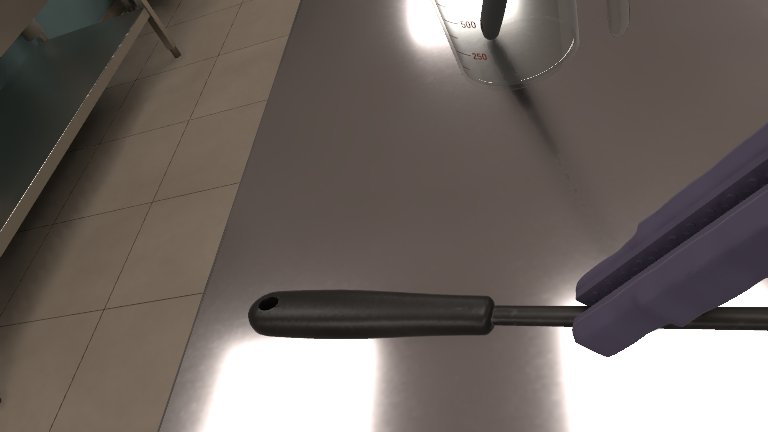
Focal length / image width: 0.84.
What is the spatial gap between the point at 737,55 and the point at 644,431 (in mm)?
289

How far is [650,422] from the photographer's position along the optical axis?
1.021ft

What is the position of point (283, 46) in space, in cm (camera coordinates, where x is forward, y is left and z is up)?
(273.0, 42.4, 71.5)

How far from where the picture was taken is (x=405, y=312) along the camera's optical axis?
28.0cm

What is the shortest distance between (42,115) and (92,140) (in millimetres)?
337

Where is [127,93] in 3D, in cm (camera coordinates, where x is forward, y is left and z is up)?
(296.7, 117.6, 56.1)

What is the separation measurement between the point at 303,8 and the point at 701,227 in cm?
63.3

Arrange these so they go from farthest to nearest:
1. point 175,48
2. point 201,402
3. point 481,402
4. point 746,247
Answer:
point 175,48, point 201,402, point 481,402, point 746,247

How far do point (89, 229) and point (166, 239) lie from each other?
400mm

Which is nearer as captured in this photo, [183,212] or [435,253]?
[435,253]

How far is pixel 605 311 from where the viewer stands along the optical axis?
0.231 metres

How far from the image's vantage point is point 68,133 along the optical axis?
7.533 feet

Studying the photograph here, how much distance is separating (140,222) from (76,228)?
30.3 centimetres

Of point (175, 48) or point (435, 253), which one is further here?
point (175, 48)

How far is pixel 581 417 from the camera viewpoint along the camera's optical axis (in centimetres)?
32.4

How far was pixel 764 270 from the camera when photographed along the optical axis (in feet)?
0.614

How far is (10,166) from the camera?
2243 mm

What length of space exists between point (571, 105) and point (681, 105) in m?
0.075

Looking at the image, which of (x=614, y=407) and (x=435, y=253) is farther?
(x=435, y=253)

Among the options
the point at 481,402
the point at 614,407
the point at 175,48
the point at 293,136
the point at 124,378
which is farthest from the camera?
the point at 175,48

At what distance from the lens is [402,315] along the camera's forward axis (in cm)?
28.0

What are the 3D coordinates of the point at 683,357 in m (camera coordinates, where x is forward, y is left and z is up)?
(0.327, -0.151, -0.071)

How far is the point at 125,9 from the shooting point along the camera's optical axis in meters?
3.755
